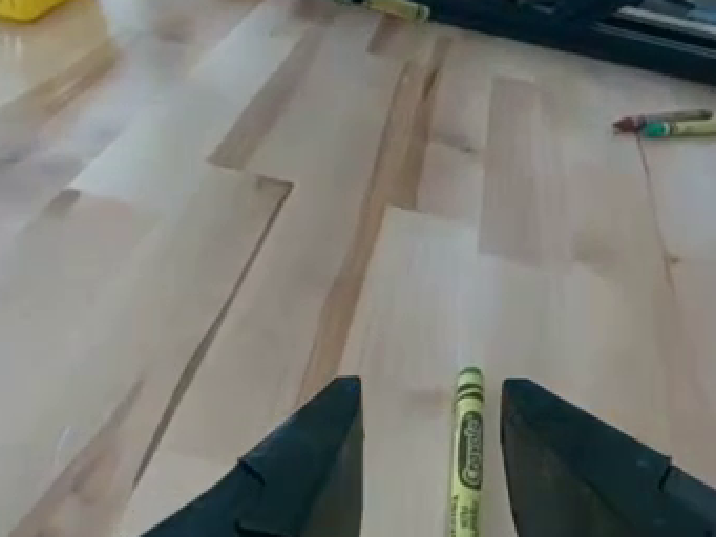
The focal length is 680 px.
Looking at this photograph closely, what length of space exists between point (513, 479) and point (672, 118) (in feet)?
1.32

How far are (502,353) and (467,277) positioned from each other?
4.3 centimetres

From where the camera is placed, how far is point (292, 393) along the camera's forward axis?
0.22 m

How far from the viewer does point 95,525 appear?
172mm

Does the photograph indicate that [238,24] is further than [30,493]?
Yes

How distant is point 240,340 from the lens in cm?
23.1

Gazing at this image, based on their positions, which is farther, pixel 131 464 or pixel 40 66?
pixel 40 66

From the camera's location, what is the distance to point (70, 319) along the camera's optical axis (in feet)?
0.75

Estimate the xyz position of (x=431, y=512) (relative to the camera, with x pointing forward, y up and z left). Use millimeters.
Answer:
(190, -69, -21)

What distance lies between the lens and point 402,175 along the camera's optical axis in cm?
33.6

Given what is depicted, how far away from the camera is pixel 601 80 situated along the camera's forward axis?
0.48 metres

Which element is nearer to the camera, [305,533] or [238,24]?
[305,533]

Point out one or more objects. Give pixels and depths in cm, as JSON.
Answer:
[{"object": "green crayon", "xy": [465, 504], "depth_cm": 18.6}]

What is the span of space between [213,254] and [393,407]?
97 millimetres

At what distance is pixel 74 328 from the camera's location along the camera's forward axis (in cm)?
22.4

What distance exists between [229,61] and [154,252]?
0.19 meters

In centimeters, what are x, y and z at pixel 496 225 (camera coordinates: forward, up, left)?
(31.5, 2.0, -6.4)

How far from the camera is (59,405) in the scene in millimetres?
199
